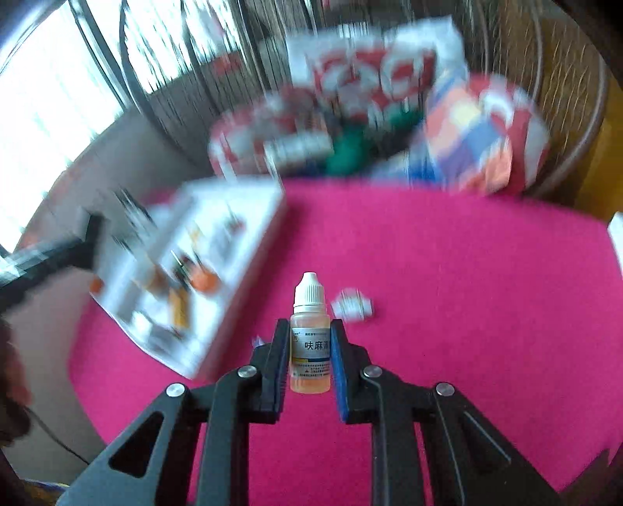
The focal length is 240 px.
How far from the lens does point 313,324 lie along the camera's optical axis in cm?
10.9

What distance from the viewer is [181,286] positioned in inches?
13.45

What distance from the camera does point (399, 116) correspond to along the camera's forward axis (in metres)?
0.456

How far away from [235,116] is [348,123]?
0.309 m

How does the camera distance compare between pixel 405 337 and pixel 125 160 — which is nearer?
pixel 405 337

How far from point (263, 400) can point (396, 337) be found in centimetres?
19.2

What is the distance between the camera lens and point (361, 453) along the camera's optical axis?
6.72 inches

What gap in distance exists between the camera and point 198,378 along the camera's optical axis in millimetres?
242

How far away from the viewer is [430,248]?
0.264m

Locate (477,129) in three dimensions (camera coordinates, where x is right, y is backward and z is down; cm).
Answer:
(25.1, -25.0, -19.9)

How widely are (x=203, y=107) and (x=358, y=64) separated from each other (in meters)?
0.451

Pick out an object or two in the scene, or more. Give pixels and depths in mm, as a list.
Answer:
- small dropper bottle [310,335]: 106 mm
- pink cloth [467,292]: 222 mm
- white wrapper [352,306]: 243 mm

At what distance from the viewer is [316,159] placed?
0.442 meters

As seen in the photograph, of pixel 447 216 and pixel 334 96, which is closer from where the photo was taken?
pixel 447 216

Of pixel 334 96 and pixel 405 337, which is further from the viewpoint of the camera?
pixel 334 96

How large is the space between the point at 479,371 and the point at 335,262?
0.212m

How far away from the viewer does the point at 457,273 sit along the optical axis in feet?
0.779

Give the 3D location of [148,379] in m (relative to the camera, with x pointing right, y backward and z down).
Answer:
(-0.250, -0.275, 0.182)
